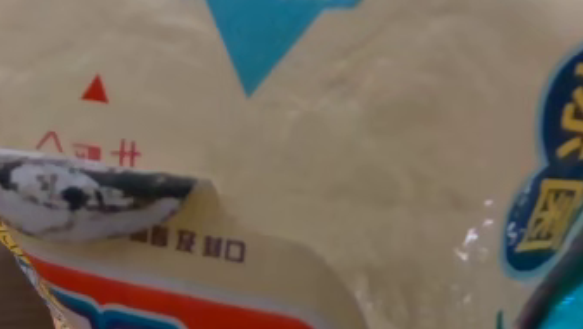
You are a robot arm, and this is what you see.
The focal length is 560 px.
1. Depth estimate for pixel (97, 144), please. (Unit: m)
It's roughly 0.061 meters from the lens.
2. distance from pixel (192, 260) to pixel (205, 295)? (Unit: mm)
4 millimeters or so.
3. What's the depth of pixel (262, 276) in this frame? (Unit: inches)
Its depth is about 2.4 inches.
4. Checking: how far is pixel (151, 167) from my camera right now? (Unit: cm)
6.0 centimeters, roughly.
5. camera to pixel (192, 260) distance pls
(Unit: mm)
61 millimeters from the camera.
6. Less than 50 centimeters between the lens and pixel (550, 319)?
Yes
